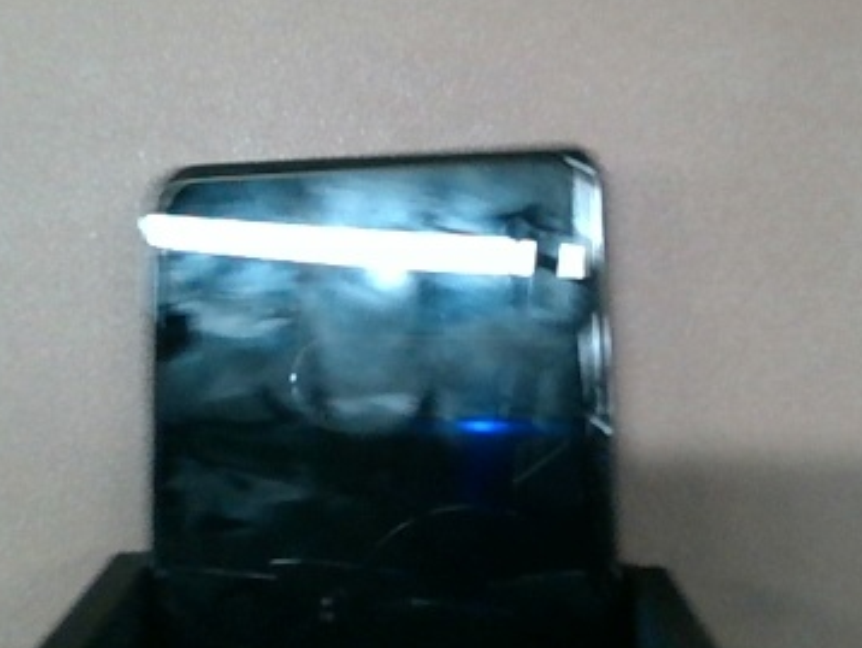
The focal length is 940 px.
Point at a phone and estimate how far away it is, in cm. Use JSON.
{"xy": [388, 576], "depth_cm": 13.8}
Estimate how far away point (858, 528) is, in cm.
15.0
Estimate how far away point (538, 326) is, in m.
0.140
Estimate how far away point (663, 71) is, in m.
0.159
